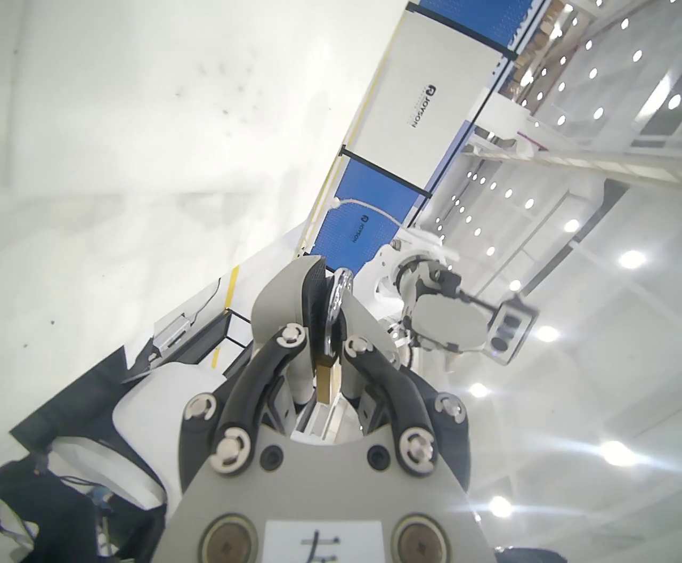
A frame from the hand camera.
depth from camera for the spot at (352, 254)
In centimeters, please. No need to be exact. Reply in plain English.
The spot at (352, 254) appears at a camera distance of 361 cm.
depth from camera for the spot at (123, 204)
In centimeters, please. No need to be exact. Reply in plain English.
The spot at (123, 204) appears at a camera distance of 18 cm.
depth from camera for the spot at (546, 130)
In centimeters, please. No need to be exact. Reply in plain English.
The spot at (546, 130) appears at a camera distance of 788 cm.
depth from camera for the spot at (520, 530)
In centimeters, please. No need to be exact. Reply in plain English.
The spot at (520, 530) appears at a camera distance of 565 cm.
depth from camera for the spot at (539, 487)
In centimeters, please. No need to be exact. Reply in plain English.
The spot at (539, 487) appears at a camera distance of 611 cm.
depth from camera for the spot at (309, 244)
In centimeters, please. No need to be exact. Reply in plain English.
The spot at (309, 244) appears at a camera distance of 381 cm.
